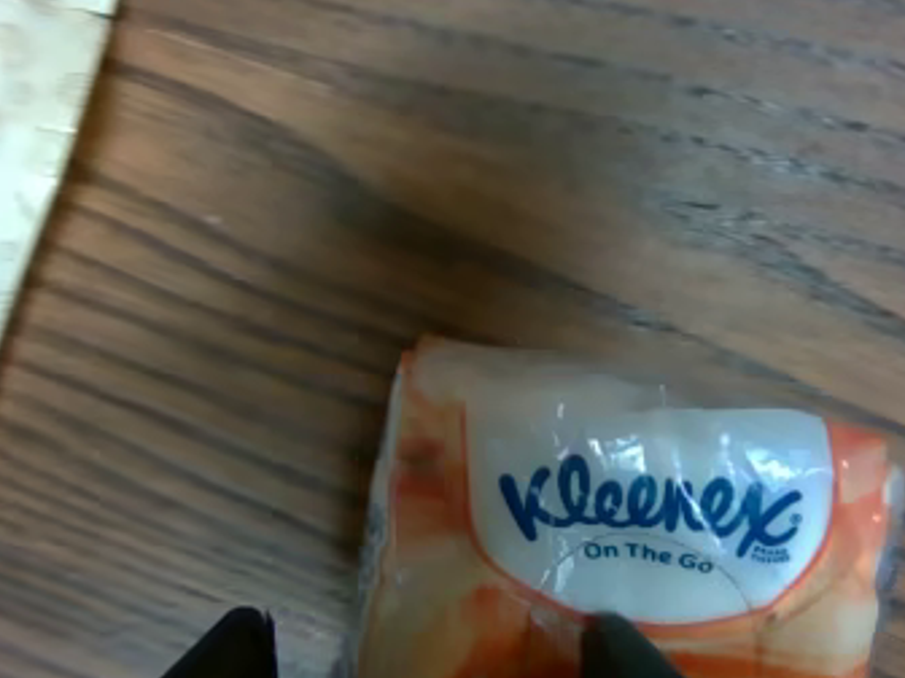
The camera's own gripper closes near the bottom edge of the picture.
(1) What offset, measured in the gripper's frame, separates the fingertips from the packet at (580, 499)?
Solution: right by 1.4 centimetres; up by 2.1 centimetres; forward by 0.1 centimetres
